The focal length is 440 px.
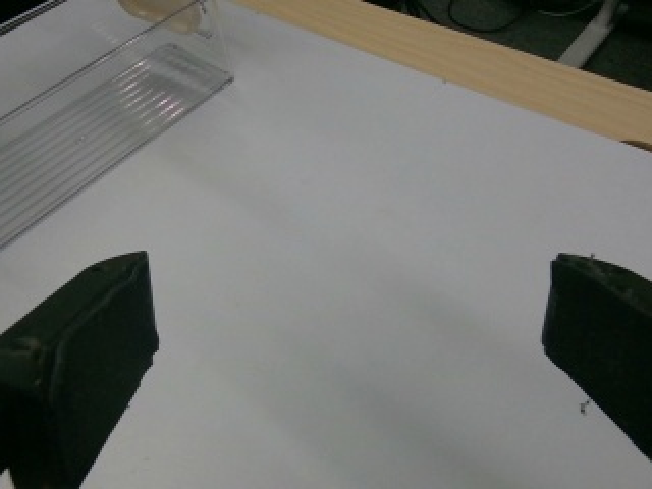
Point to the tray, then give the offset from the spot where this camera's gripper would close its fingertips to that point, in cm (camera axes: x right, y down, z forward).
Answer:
(31,153), offset (-23.0, -7.6, 21.5)

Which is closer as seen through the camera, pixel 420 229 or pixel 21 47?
pixel 420 229

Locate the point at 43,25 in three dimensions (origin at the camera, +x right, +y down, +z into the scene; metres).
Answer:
(-0.285, -0.222, 0.433)

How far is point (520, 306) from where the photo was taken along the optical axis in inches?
9.43

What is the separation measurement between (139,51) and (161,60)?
29 millimetres

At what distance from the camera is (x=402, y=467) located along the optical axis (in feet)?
0.65

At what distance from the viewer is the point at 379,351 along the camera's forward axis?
9.05 inches

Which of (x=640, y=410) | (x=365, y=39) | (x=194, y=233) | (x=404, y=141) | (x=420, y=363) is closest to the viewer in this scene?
(x=640, y=410)

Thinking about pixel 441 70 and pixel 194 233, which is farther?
pixel 441 70

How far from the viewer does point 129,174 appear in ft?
1.02

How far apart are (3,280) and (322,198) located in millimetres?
207

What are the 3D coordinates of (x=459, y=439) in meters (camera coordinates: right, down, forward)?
(0.061, 0.089, 0.205)

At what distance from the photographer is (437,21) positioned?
4.877 feet

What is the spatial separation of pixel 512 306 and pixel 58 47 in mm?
449

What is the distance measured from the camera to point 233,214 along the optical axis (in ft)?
0.94

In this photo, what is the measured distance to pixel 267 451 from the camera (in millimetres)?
206

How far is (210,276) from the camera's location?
26.1cm
